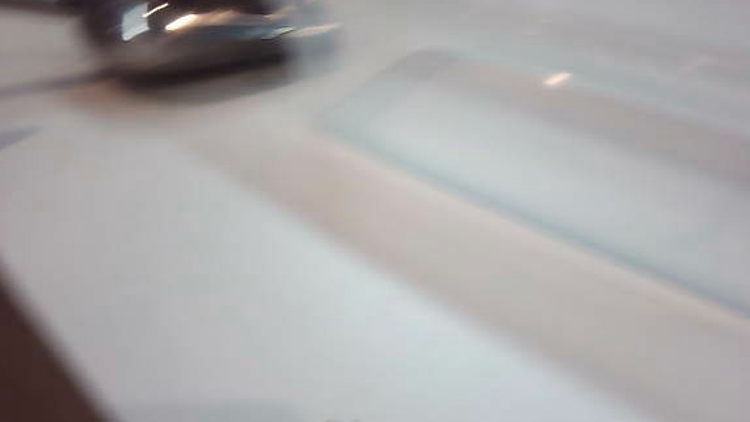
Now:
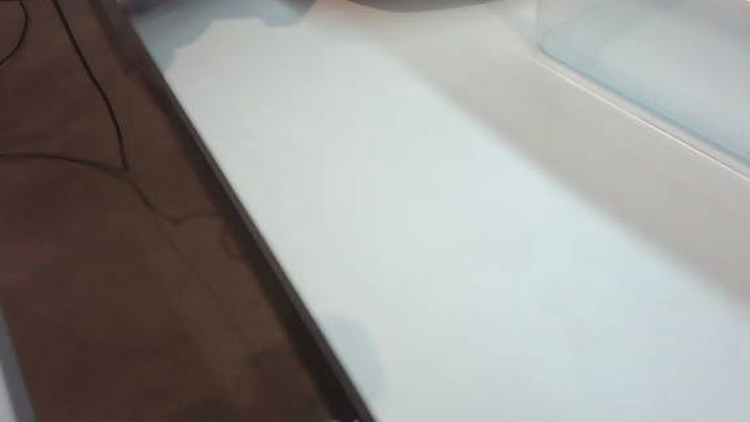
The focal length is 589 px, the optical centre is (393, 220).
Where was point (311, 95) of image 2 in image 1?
[92, 201]
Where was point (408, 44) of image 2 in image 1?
[193, 138]
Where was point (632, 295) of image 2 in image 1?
[393, 346]
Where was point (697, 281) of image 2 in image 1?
[447, 322]
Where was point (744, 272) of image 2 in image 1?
[485, 307]
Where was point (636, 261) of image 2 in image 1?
[397, 314]
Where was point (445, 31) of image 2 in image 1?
[229, 122]
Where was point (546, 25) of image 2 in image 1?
[321, 106]
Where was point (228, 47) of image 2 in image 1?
[5, 163]
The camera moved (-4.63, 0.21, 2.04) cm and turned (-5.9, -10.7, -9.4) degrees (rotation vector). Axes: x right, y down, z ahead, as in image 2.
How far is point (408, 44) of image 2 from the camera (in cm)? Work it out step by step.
Match in image 1: (193, 138)
Lens distortion: small
With the camera's turn undone = (193, 138) rotated by (5.9, 10.7, 9.4) degrees = (327, 58)
Shift in x = 327 − 408 = -81 px
Pixels from centre = 327 − 393 = -66 px
Depth = (focal length × move right − pixels from centre × move ahead) ÷ shift = (589 × (-4.63) − (-66) × 2.04) ÷ (-81) = (-2727.07 − (-134.64)) ÷ (-81) = -2592.43 ÷ (-81) = 32.0 cm
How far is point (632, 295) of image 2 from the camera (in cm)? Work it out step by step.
Match in image 1: (393, 346)
Lens distortion: small
With the camera's turn undone = (393, 346) rotated by (5.9, 10.7, 9.4) degrees = (487, 293)
Shift in x = 487 − 632 = -145 px
Pixels from centre = 487 − 393 = 94 px
Depth = (focal length × move right − pixels from centre × move ahead) ÷ shift = (589 × (-4.63) − 94 × 2.04) ÷ (-145) = (-2727.07 − 191.76) ÷ (-145) = -2918.83 ÷ (-145) = 20.1 cm
